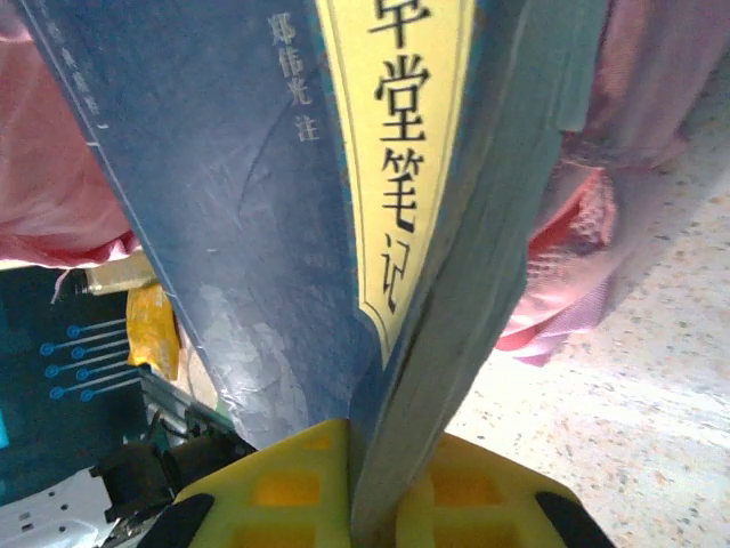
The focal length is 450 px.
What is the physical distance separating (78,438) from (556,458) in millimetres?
787

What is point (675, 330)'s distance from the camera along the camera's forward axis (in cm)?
18.9

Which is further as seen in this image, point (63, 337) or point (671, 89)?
point (63, 337)

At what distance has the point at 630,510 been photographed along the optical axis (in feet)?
0.71

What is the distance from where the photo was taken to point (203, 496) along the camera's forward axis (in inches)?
2.49

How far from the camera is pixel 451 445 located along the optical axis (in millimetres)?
78

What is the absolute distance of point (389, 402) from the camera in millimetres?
58

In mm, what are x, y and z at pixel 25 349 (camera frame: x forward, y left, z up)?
(679, 525, -110)

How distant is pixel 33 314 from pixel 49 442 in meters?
0.21

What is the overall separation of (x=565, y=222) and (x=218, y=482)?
172 mm

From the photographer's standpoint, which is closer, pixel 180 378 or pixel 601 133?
pixel 601 133

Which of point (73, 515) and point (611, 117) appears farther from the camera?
point (73, 515)

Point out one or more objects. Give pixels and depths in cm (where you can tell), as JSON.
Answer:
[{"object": "book", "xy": [240, 194]}, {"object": "pink bag", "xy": [576, 217], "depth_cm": 18.7}]

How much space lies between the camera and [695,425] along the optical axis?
0.623 ft

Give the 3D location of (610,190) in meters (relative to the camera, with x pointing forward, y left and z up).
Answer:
(0.183, -0.101, 0.037)

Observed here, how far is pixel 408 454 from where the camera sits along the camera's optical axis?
6.1 cm

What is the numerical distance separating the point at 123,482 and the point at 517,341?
0.43 m

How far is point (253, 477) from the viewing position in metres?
0.07
